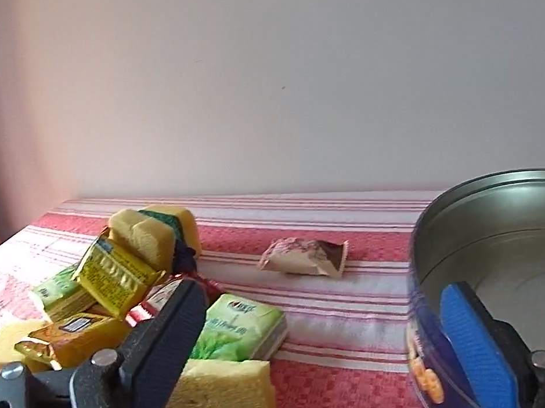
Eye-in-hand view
| length of the small wrapped sweet | 7 cm |
| front-most of the small wrapped sweet, the sponge | the sponge |
